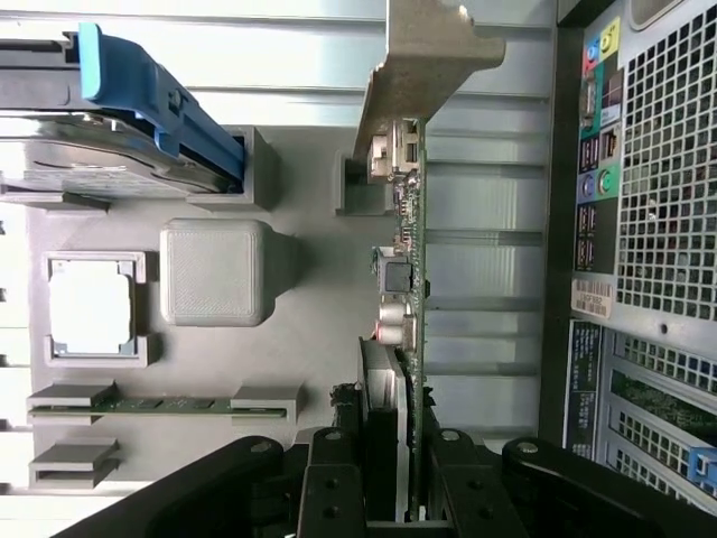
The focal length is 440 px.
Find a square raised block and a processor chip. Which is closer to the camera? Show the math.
Square raised block: pixel (215, 271), depth ≈ 11.5 cm
Processor chip: pixel (92, 309), depth ≈ 23.9 cm
Compare the depths: 11.5 < 23.9
Closer to the camera: square raised block
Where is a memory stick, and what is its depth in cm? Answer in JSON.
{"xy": [156, 405], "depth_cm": 24.0}
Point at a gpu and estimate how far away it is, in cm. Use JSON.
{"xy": [408, 280], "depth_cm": 12.9}
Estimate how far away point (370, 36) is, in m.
0.25
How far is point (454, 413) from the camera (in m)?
0.27
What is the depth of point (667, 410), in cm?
18.5
